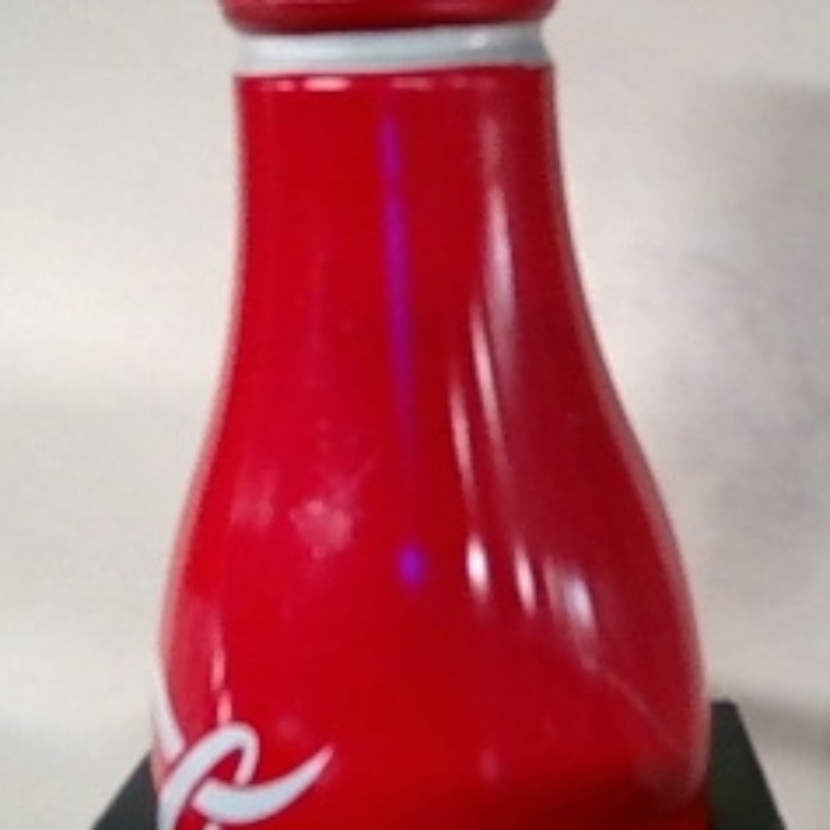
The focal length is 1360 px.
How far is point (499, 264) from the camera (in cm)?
11.6
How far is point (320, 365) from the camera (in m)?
0.115
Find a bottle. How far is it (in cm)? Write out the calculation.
Position in the image: (429, 719)
Endpoints: (201, 467), (646, 467)
Span in the image = 646 - 201 = 445 px
Physical span: about 4.0 cm
Distance = focal length * physical span / span in the image = 1360 * 4.0 / 445 = 12.2 cm
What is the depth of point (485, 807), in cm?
11.3
